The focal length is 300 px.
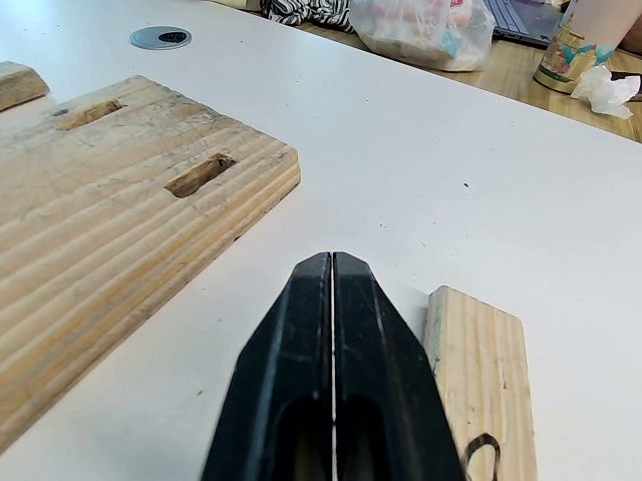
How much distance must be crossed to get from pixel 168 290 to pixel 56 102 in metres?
0.210

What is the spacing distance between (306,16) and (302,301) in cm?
48.8

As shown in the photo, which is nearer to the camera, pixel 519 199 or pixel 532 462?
pixel 532 462

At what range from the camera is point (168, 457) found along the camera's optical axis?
4.06 inches

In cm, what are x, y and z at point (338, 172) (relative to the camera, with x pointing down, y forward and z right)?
(-5.5, 21.3, 0.8)

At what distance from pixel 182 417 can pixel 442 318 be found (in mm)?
109

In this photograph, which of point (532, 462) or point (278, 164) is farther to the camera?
point (278, 164)

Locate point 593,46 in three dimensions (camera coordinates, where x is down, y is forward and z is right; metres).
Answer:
(-0.231, 0.336, 0.300)

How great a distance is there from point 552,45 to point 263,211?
435 millimetres

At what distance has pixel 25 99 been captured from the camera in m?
0.223

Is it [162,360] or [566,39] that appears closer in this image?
[162,360]

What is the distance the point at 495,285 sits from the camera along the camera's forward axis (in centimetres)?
16.6

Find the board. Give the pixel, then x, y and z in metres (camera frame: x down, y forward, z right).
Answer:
[101,211], at (-0.017, 0.131, -0.097)

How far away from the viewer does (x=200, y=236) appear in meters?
0.142

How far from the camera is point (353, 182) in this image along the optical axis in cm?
20.9

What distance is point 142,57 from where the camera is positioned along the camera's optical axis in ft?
0.951

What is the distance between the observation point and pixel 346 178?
21.0cm

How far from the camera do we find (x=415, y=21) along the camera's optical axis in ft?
1.155
